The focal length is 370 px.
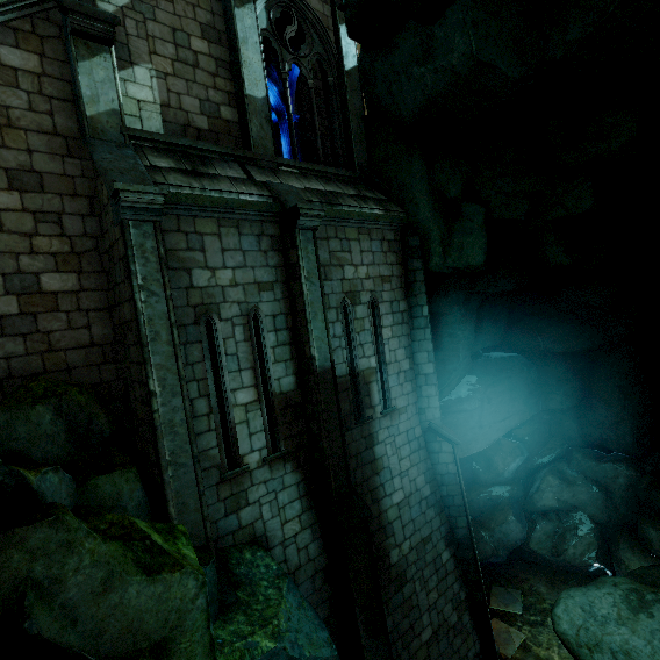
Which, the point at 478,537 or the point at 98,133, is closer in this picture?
the point at 98,133

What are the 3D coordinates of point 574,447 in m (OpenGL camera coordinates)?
(10.54, -5.07, -15.48)

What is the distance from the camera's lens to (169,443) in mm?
5968

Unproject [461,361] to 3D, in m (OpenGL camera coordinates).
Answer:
(4.20, -1.02, -11.60)

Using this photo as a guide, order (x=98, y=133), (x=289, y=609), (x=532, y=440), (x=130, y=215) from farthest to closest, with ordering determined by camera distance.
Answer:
(x=532, y=440) → (x=98, y=133) → (x=289, y=609) → (x=130, y=215)

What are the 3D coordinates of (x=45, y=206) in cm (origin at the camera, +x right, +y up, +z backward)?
(-474, 207, -647)

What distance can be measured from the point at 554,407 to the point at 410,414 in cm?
884

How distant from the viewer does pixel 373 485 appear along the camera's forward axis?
9.28m

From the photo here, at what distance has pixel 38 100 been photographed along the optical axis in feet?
21.3

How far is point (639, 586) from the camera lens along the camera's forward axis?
22.8 ft

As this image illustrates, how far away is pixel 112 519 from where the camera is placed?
14.5 ft

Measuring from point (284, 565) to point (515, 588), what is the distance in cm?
1175

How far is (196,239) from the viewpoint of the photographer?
6.97 metres

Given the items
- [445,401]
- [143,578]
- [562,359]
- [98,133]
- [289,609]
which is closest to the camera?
[143,578]

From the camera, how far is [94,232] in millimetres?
6877

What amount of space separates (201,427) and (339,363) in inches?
136

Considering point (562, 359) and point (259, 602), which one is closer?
point (259, 602)

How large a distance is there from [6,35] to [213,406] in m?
6.90

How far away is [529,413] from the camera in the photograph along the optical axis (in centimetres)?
1540

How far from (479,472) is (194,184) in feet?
52.4

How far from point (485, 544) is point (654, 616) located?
383 inches

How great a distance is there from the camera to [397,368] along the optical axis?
33.5 feet
